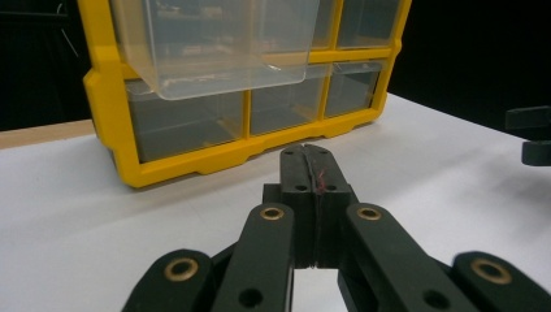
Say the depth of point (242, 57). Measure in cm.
18.8
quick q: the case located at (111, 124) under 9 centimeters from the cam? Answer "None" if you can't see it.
No.
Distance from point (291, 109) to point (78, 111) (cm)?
151.8
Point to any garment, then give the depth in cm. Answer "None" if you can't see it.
None
